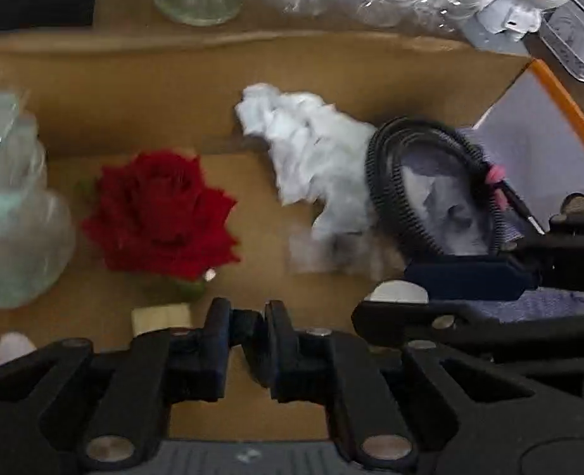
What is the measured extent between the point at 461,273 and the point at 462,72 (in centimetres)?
12.1

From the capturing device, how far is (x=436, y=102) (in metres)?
0.25

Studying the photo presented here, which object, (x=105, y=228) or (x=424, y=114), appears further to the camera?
(x=424, y=114)

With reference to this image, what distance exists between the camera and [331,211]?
20.8cm

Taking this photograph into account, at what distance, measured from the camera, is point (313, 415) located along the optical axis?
174 mm

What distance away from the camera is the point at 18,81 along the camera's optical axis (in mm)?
145

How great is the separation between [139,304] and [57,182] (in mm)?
64

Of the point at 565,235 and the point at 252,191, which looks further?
the point at 252,191

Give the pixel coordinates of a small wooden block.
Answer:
(161,318)

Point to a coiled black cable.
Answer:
[405,175]

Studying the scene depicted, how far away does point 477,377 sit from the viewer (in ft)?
0.28

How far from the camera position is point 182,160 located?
17.5 centimetres

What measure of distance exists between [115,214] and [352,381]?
11.0 cm

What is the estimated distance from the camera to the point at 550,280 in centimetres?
16.0

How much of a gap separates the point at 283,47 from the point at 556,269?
138 mm

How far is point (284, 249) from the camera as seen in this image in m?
0.20

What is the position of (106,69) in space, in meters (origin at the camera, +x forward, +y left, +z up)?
(0.159, 0.069, 0.062)

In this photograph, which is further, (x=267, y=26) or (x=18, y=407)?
(x=267, y=26)

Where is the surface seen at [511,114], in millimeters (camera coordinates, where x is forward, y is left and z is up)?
(259, -135, 71)
